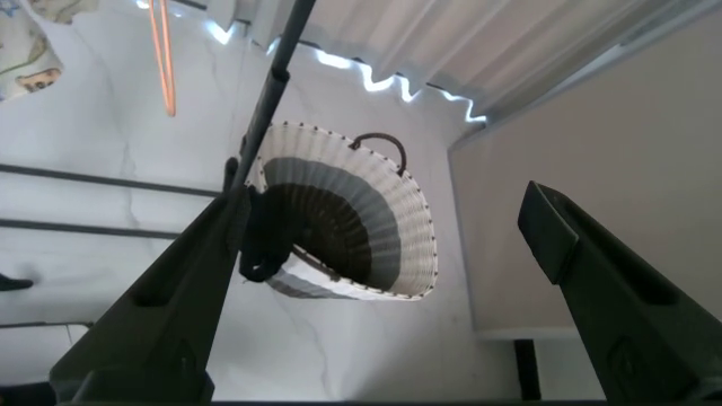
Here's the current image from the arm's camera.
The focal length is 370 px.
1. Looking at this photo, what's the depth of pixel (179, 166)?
Approximately 112.8 cm.
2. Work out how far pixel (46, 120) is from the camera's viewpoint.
Depth: 100.8 cm.
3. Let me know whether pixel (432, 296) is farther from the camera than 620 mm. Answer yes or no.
yes
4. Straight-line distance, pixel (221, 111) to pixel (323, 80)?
My estimate is 42.7 cm.
